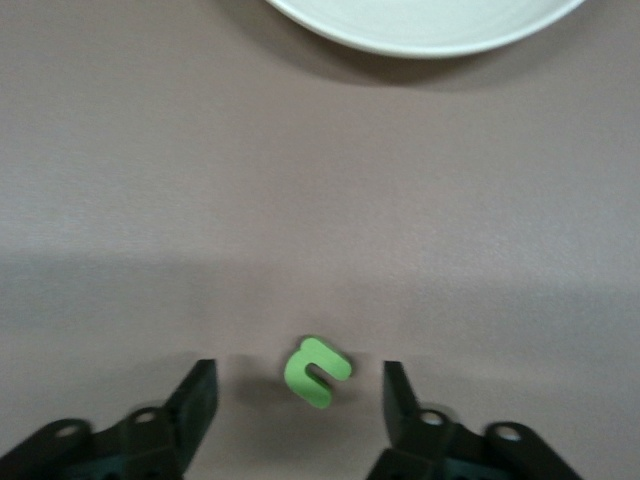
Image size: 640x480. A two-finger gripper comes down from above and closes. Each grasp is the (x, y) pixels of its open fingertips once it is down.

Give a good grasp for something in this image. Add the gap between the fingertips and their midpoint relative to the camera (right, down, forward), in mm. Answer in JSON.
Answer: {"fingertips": [[273, 336], [358, 400]], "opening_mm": 46, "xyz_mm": [-3, 54, 167]}

